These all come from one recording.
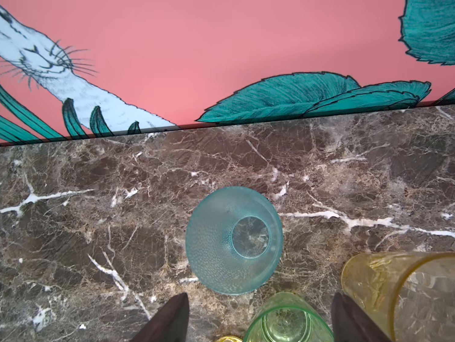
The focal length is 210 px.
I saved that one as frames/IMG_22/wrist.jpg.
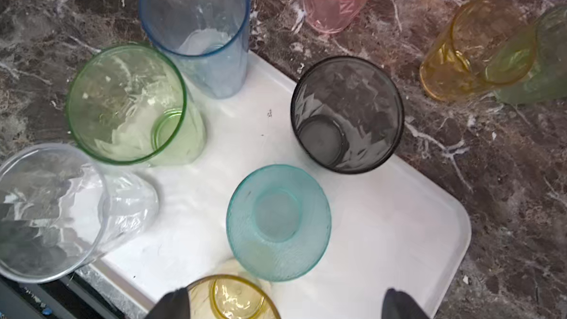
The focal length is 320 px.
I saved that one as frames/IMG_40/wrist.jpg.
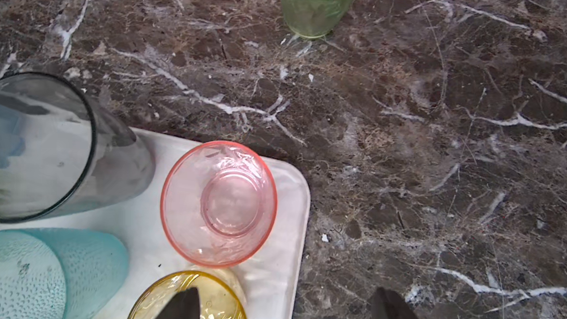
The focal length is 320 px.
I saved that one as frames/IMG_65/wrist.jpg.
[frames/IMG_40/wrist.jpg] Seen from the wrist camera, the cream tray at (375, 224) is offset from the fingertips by 10.5 centimetres to the right.
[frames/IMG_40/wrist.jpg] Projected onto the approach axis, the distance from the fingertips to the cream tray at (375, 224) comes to 20.9 centimetres.
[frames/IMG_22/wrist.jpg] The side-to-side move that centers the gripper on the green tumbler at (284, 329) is 3.5 centimetres to the right.
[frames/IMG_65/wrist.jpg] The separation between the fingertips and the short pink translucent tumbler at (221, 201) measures 23.4 centimetres.
